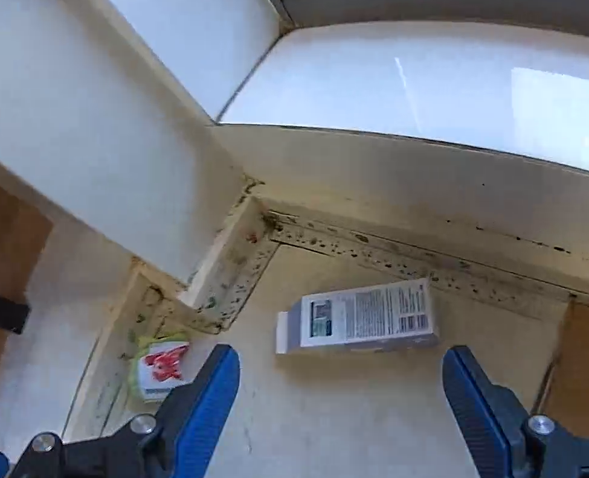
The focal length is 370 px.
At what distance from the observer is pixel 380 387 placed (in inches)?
9.04

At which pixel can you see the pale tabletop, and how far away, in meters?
(340, 471), 0.212 meters

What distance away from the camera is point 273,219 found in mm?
334

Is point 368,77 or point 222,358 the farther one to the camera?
point 368,77

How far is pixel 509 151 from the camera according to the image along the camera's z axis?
14.5 centimetres

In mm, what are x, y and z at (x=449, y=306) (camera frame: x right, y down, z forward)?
(104, 46, 233)

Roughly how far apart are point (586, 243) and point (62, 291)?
0.398m

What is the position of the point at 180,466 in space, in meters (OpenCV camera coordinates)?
(-0.027, 0.049, 0.067)

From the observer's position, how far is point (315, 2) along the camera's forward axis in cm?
25.5

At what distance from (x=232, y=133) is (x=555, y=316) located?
25.7 cm

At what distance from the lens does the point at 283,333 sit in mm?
263

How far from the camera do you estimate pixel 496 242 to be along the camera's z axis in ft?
0.653

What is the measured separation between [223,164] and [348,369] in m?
0.185

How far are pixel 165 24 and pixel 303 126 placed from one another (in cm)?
12.2

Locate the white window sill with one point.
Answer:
[520,102]

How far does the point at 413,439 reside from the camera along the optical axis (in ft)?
0.663

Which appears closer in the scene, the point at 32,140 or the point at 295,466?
the point at 32,140

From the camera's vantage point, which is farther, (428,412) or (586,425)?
(428,412)

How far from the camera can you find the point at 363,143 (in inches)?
7.72
